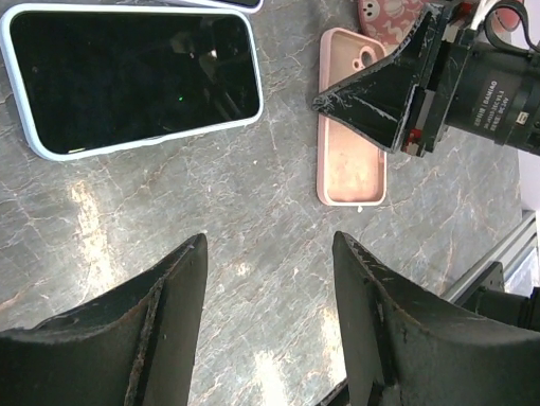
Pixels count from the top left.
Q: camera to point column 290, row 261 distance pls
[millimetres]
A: Around 335 mm.
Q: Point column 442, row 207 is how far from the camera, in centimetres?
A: Around 51.2 cm.
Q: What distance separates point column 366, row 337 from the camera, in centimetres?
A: Around 9.6 cm.
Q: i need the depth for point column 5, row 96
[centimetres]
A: Around 19.8 cm.
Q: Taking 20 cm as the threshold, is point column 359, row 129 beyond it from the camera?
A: Yes.
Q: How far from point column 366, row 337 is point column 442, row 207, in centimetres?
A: Around 45.9 cm.
